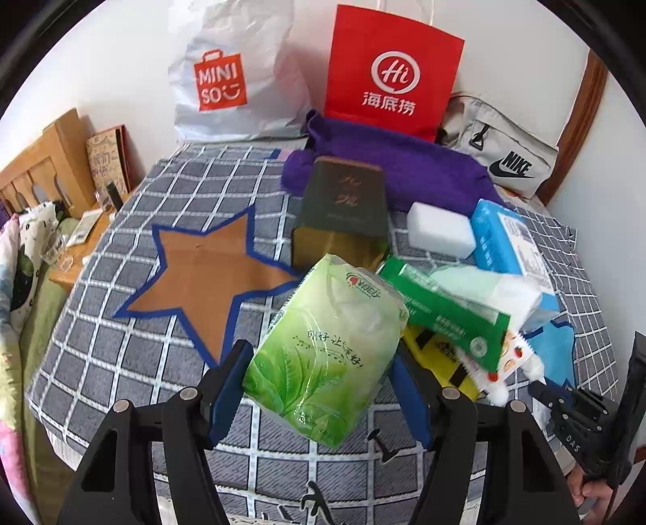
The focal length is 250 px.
In the depth comparison of the spot at (116, 355) and the spot at (351, 78), the closer one is the spot at (116, 355).
As for the spot at (176, 239) and the spot at (394, 198), the farther away is the spot at (394, 198).
The spot at (184, 305) has a depth from the camera of 20.0 centimeters.
In this image, the spot at (120, 259) is behind the spot at (458, 416) by roughly 15.0 centimeters.
The real-world distance between the spot at (458, 416) and the spot at (176, 239) is approximately 28.2 centimeters.
The real-world distance between the spot at (120, 259) and the spot at (394, 198) is approximately 33.2 centimeters.
The spot at (116, 355) and the spot at (184, 305) sit about 8.5 centimeters from each other.
